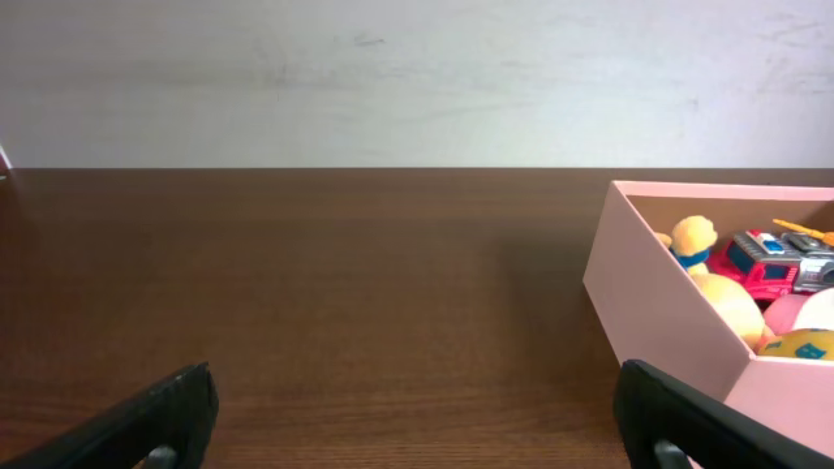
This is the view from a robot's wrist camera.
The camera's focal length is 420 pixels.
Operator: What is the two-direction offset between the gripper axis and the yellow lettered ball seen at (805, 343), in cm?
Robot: Right: 23.2 centimeters and down: 9.6 centimeters.
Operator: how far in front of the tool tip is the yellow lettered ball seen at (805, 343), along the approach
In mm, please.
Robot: 126 millimeters.
